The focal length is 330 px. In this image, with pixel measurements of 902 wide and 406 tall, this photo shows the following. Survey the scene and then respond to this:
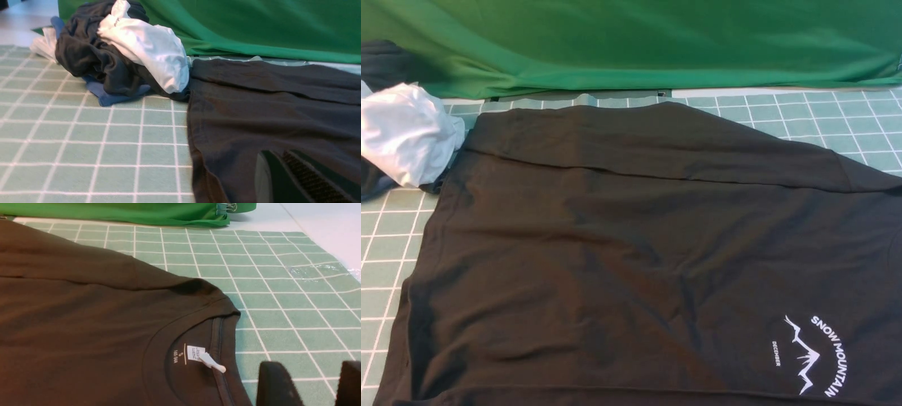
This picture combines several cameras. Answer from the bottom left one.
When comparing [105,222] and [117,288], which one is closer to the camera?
[117,288]

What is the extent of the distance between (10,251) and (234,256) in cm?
34.7

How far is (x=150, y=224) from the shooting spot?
0.640 m

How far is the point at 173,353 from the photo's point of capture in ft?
1.126

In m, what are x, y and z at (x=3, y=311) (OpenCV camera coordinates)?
(-0.197, 0.007, 0.376)

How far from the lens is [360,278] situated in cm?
54.8

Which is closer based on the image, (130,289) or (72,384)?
(72,384)

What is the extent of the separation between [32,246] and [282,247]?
1.400ft

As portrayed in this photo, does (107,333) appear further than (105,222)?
No

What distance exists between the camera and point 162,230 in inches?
24.63

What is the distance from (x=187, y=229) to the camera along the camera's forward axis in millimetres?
639

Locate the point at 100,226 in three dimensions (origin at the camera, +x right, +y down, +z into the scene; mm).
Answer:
(-147, -146, 615)

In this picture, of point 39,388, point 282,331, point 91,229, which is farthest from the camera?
point 91,229

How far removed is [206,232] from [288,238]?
16.7 cm

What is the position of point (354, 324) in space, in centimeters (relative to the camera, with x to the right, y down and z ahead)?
(22.7, 2.7, 42.1)

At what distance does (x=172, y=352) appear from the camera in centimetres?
34.4

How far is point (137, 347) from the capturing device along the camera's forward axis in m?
0.344

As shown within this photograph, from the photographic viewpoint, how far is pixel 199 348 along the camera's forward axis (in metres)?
0.349

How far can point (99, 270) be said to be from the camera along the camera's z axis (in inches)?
18.34

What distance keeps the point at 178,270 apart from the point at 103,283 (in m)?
0.118

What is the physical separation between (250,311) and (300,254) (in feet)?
0.747

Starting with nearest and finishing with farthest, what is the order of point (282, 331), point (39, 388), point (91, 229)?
point (39, 388) < point (282, 331) < point (91, 229)

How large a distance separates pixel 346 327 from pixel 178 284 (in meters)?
0.225
